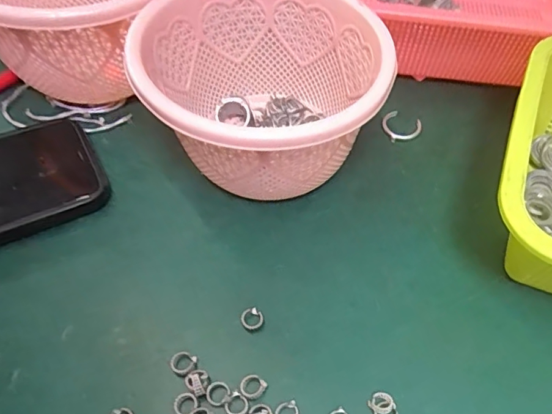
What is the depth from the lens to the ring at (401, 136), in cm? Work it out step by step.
Edges: (381, 126), (422, 126)
True span across the line of sight: about 3.2 cm
Span in pixels = 422 - 381 = 41 px
Focal length: about 460 px
Distance = focal length * true span / span in pixels = 460 * 3.2 / 41 = 35.9 cm
